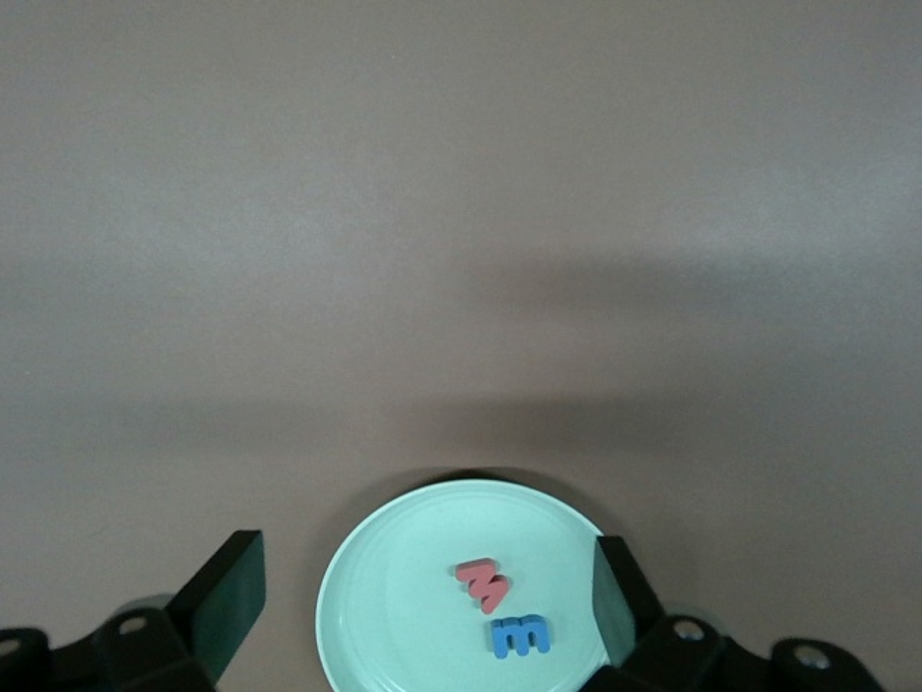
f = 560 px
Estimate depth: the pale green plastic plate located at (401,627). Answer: 0.367m
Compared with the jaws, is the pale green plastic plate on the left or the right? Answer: left
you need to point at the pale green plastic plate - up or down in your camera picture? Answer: down
